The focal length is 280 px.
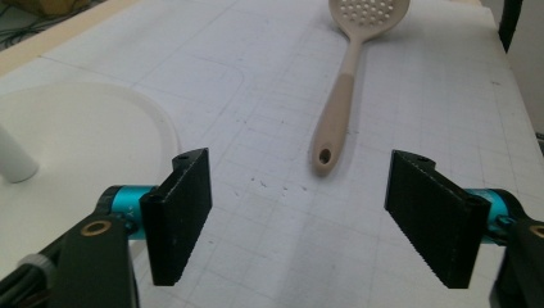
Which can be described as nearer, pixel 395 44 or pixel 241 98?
pixel 241 98

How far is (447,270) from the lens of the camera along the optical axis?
0.243 ft

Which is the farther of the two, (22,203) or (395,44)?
(395,44)

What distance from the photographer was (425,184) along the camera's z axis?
83mm

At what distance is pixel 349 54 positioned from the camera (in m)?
0.321

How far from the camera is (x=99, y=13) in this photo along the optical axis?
0.380 meters

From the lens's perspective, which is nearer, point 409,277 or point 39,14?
point 409,277

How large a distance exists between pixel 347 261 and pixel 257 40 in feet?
0.917

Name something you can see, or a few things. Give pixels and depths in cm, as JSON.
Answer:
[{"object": "spoon", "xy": [340, 96], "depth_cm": 25.4}]

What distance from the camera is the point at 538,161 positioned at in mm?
233

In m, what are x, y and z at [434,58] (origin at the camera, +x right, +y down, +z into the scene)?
(0.197, -0.117, 0.337)

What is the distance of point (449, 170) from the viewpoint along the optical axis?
0.223 meters

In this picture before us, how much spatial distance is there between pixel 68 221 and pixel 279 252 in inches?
5.18

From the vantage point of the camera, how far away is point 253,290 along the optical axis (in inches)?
6.26

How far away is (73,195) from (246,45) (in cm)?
24.4

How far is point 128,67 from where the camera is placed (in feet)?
0.982

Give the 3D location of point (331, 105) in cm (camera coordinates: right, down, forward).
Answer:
(5.2, -4.3, 24.6)

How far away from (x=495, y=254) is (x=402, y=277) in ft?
0.223
